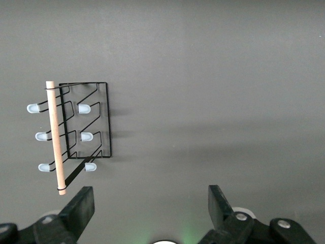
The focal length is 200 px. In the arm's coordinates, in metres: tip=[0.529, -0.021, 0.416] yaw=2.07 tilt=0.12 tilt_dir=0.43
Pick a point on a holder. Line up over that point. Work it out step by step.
Holder: pixel (107, 122)
Spot straight below the gripper: (161, 115)
Error right in the picture ≈ -0.159 m
Error up in the picture ≈ -0.017 m
Picture right, in the arm's axes = (cos(yaw), sin(yaw)) = (cos(2.07), sin(2.07)) = (-0.479, 0.878)
Picture up, in the arm's axes = (-sin(yaw), cos(yaw)) = (-0.878, -0.479)
Move = error right × picture right + error up × picture up = -0.159 × (-0.479, 0.878) + (-0.017) × (-0.878, -0.479) = (0.091, -0.131) m
Goal = tip + move = (0.529, -0.021) + (0.091, -0.131) = (0.620, -0.152) m
Length of the move = √(0.091² + (-0.131)²) = 0.160 m
Lined up before the move (within 0.02 m)? 0.160 ≥ 0.02, so no
